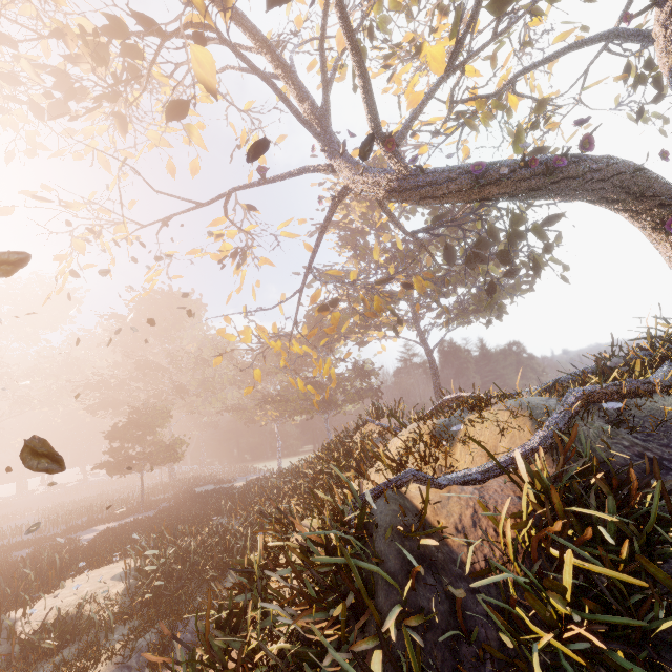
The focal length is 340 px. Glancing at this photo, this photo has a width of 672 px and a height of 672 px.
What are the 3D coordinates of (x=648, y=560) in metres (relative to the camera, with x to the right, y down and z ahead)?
(2.89, 2.07, 3.11)

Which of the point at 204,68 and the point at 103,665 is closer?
the point at 204,68

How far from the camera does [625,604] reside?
10.2 ft

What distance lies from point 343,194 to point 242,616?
10.9 m

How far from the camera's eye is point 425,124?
17.1 meters

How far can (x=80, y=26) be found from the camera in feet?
30.4

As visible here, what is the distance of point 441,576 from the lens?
361 cm

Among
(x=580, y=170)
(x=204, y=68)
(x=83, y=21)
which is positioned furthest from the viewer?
(x=83, y=21)

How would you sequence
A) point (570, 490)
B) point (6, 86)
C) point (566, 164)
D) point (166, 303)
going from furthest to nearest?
point (166, 303) → point (6, 86) → point (566, 164) → point (570, 490)

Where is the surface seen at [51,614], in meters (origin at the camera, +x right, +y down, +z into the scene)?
(-9.60, 9.42, 11.35)

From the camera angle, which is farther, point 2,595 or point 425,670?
point 2,595

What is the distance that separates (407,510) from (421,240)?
41.3 feet

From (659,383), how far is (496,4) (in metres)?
11.0

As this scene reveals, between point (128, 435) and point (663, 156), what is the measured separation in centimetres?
3561

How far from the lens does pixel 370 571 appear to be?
3.79 m

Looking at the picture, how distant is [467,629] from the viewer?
3.39m

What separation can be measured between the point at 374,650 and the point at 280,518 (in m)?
6.14

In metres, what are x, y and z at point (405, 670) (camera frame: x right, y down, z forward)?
(0.66, 3.16, 3.18)

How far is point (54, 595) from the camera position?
12.8 meters

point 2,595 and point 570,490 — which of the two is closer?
point 570,490

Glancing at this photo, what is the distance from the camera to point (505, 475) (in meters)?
5.03

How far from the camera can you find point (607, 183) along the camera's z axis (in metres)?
8.11

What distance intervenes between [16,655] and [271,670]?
10992mm
